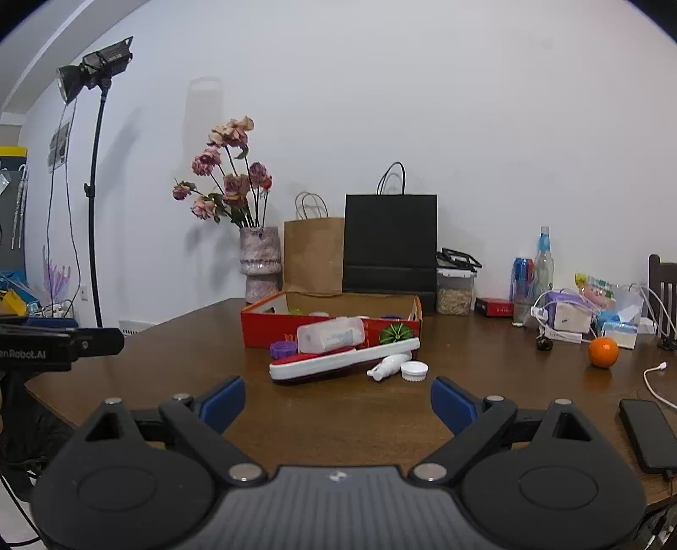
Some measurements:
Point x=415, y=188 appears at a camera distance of 87.0 centimeters.
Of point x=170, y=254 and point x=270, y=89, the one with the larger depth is point x=170, y=254.
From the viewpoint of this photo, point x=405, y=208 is 79.2 centimeters away.
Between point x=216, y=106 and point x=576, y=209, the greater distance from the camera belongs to point x=216, y=106.
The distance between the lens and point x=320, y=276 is 92.1 centimeters.
